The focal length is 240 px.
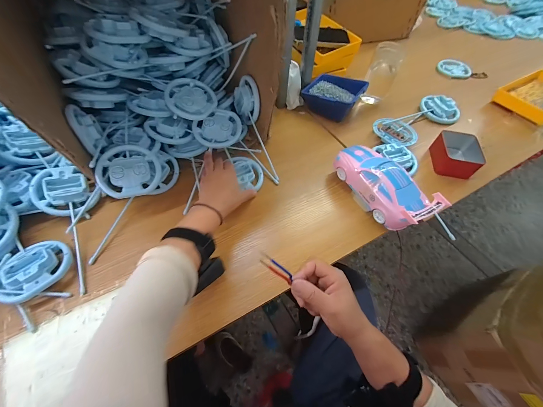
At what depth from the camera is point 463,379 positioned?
0.798 meters

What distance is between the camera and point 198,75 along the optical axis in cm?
56.3

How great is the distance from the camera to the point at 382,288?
1.107 meters

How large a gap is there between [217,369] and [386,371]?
2.833 feet

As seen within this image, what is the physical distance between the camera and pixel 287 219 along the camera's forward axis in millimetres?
486

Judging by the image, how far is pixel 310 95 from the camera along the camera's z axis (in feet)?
2.010

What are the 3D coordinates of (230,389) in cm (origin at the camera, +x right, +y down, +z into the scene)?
(-16.3, 73.7, 93.9)

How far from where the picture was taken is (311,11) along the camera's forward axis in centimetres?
50.0

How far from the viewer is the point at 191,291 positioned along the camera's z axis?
305 millimetres

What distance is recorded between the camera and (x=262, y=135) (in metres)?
0.560

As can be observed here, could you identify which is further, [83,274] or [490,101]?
[490,101]

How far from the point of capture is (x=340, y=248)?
0.447 m

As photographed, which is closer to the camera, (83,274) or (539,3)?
(83,274)

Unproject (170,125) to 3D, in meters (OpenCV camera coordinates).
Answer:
(-0.214, -0.166, 0.496)

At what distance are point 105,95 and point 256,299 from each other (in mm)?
482

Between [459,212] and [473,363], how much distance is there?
78.3 centimetres

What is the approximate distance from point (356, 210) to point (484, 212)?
1.218 meters

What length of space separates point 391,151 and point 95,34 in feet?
2.015

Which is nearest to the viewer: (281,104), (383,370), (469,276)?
(383,370)

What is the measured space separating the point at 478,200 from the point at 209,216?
1.550 m

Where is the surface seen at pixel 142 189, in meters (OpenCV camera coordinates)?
(-0.242, -0.027, 0.437)

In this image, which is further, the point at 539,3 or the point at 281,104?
the point at 539,3

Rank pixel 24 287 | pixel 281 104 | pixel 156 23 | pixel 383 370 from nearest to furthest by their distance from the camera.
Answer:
1. pixel 383 370
2. pixel 24 287
3. pixel 156 23
4. pixel 281 104
